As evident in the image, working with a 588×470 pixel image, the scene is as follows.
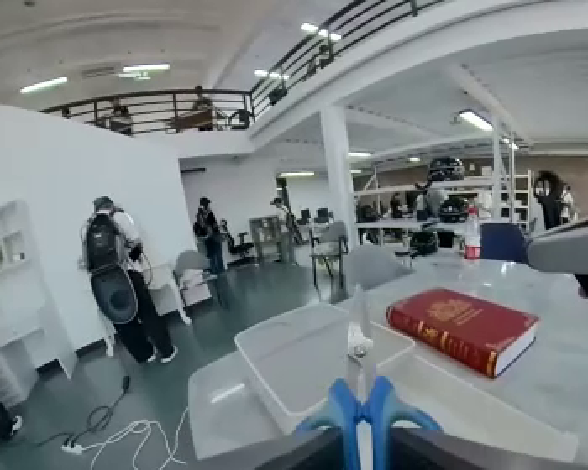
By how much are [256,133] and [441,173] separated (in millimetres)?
3705

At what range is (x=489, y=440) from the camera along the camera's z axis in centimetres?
16.5

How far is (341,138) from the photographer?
3461mm

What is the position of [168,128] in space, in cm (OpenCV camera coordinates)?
(-240.1, -207.7, 494.7)

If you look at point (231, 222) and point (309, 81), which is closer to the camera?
point (309, 81)

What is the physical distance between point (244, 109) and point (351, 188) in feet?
10.96

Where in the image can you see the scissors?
(367, 413)

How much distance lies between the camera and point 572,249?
0.11 metres

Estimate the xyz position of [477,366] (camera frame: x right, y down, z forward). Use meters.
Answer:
(0.283, 0.196, 0.289)

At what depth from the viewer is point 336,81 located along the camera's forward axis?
10.368 feet

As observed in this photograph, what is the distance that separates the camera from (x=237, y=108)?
5559mm

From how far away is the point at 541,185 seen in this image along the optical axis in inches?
39.83

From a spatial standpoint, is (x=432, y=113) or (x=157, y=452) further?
(x=432, y=113)

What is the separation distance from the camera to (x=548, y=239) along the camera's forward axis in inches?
5.06

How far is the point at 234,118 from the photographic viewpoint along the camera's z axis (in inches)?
220.27

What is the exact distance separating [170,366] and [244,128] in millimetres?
4844

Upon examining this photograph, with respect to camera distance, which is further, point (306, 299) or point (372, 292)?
point (306, 299)

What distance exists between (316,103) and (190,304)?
317.5 centimetres
